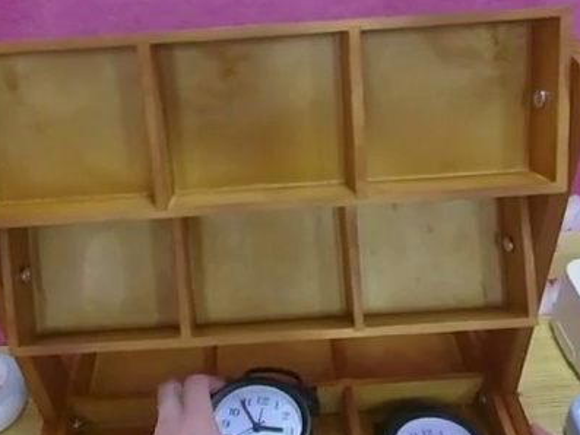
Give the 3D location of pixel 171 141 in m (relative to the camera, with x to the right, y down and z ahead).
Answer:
(-0.083, -0.060, 0.505)

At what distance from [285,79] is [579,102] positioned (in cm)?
18.9

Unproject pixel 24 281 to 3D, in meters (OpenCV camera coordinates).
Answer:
(-0.205, 0.055, 0.559)

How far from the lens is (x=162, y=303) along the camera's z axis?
590 mm

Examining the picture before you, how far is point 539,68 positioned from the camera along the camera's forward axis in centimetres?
48.6

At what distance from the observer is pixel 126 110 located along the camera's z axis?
49.0cm

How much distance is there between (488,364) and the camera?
2.211 ft

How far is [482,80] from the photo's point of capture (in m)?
0.51

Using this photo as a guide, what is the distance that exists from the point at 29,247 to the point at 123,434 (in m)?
0.23

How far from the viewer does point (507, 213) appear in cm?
58.0

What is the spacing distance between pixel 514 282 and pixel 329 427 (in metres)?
0.24

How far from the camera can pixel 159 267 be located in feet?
1.94

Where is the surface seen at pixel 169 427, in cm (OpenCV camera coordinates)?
(-8.8, 16.8, 53.6)

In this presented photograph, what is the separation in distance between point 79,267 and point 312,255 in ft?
0.62

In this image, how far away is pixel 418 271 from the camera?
1.954ft

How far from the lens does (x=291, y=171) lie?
52.2 centimetres
